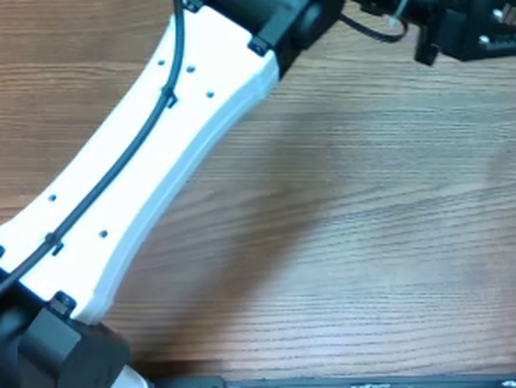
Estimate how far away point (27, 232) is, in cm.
41.4
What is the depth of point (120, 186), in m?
0.42
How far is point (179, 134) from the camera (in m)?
0.43
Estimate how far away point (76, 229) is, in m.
0.41
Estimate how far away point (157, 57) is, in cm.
45.2
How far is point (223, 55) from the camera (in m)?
0.45
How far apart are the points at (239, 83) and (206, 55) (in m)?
0.02
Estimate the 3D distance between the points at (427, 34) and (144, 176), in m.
0.20
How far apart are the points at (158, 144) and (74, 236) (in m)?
0.06
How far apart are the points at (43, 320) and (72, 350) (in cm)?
2.2
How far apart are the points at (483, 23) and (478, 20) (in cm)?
0.4
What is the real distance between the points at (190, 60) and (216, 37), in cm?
2.0
